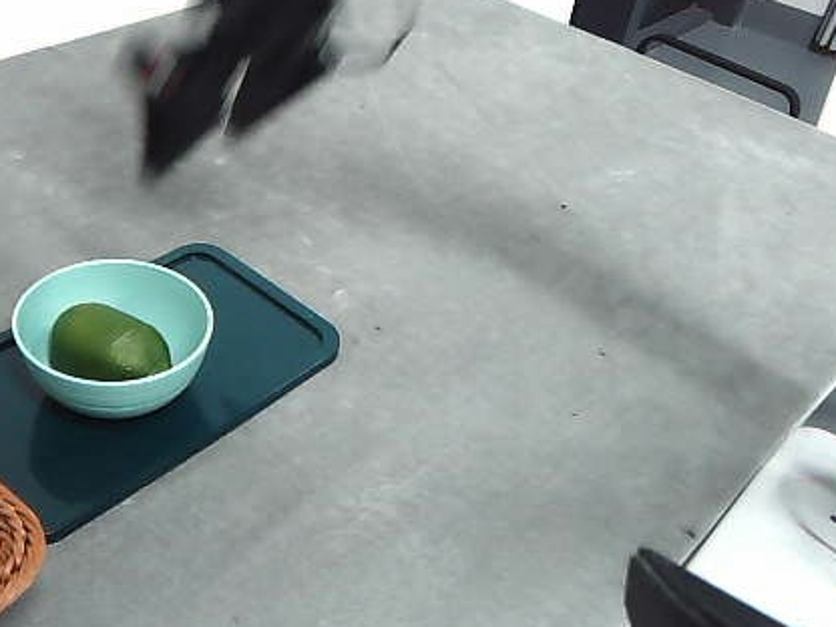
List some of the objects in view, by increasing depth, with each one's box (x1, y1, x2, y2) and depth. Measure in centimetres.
1. green avocado: [48, 303, 173, 382], 56.3 cm
2. light green bowl: [12, 259, 213, 418], 60.8 cm

